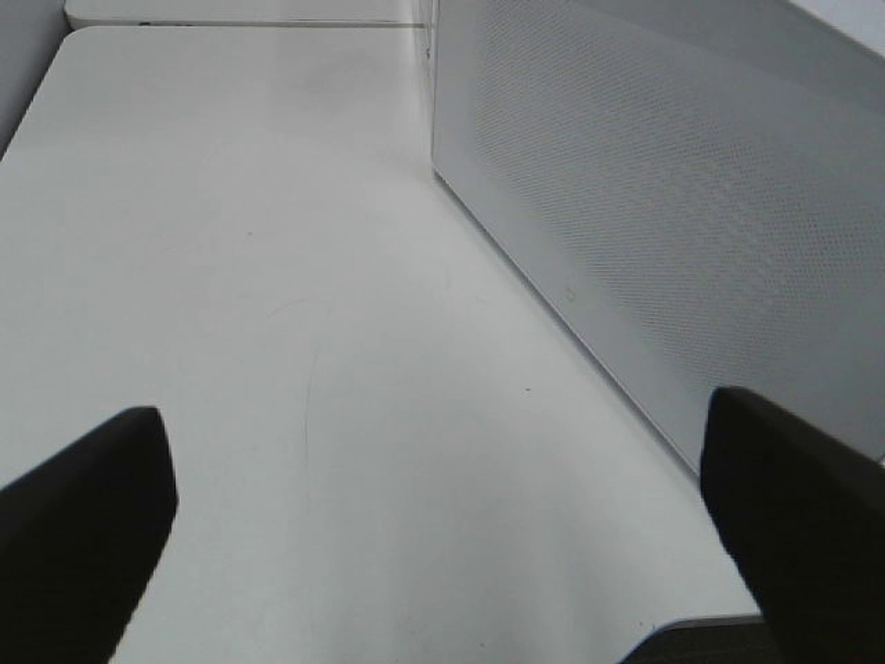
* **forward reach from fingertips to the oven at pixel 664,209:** 211 mm
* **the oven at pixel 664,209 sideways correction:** 108 mm right
